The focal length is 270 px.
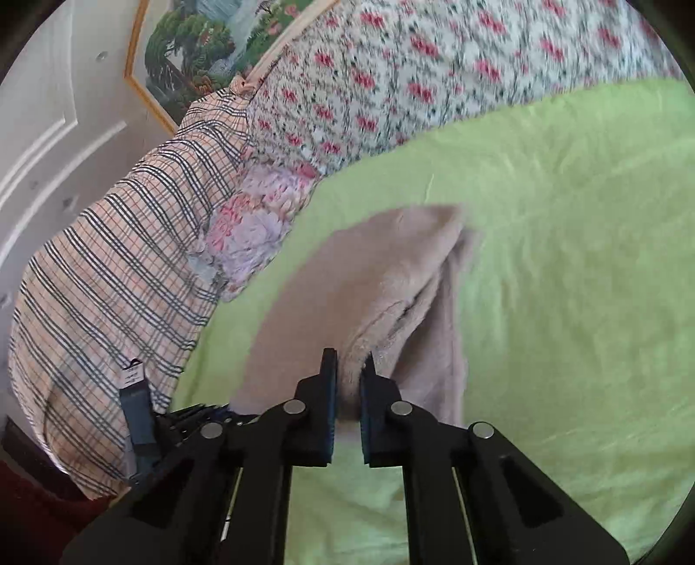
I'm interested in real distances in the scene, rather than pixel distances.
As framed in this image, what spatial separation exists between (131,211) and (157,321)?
0.303 m

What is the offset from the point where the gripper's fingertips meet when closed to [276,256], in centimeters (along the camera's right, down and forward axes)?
(-17.3, -11.2, 53.3)

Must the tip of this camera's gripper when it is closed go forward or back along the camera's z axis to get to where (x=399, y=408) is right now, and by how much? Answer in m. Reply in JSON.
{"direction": "back", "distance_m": 0.052}

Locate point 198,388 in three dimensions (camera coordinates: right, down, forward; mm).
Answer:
(-283, 198, 434)

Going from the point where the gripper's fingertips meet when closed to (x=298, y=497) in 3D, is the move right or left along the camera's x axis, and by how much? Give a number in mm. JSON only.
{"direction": "left", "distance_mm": 43}

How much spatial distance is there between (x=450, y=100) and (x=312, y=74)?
31.0 centimetres

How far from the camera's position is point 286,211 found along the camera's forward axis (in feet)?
2.371

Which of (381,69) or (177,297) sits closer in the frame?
(381,69)

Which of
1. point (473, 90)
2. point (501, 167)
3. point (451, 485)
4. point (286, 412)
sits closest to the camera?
point (451, 485)

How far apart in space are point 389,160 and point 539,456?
55.9 cm

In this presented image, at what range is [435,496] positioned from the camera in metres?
0.045

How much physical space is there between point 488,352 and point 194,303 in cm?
69.7

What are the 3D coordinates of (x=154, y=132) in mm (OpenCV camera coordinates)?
(-1331, -1077, 1277)

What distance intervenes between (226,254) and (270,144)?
357 millimetres

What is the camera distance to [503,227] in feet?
0.901

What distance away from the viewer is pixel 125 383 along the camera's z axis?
6.25 inches

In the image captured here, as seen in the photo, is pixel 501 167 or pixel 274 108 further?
pixel 274 108

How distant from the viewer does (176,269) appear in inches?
24.81

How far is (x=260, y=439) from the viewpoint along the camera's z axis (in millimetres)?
64

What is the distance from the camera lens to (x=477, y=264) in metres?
0.267

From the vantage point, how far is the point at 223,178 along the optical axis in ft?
2.391

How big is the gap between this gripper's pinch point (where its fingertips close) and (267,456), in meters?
0.075

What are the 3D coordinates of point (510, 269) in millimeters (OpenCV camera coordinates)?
(168, -17, 233)

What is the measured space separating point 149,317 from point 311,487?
57.8cm

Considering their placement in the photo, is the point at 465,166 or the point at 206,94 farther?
the point at 206,94

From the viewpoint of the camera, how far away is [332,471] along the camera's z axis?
191mm

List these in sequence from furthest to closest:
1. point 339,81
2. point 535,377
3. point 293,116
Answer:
point 293,116 → point 339,81 → point 535,377
